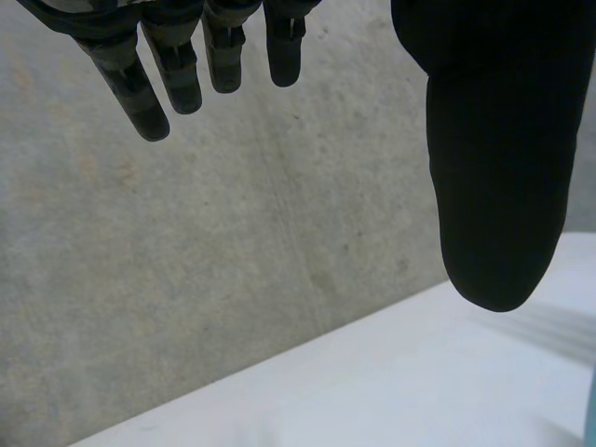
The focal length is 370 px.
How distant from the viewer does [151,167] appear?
0.630 metres

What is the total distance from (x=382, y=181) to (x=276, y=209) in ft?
0.764

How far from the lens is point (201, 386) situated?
0.668 metres

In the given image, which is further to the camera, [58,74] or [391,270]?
[391,270]

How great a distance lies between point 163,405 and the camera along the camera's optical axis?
64.6cm

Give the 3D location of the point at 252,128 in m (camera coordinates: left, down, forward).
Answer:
(0.085, -0.183, 0.677)

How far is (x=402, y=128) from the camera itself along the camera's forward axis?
76.6 cm

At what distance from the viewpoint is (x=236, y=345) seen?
2.247ft

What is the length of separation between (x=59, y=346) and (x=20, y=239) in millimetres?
187

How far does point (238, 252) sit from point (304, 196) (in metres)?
0.164

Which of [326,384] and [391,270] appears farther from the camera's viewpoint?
[391,270]

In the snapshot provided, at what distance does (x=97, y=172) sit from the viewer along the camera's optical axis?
1.988 ft

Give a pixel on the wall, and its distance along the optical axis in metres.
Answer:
(233, 233), 0.675 metres

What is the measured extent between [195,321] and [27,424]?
11.98 inches

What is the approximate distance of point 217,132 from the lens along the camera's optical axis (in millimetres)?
659

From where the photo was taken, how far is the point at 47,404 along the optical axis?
600 millimetres

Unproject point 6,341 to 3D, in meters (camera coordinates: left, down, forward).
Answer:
(0.470, 0.184, 0.581)
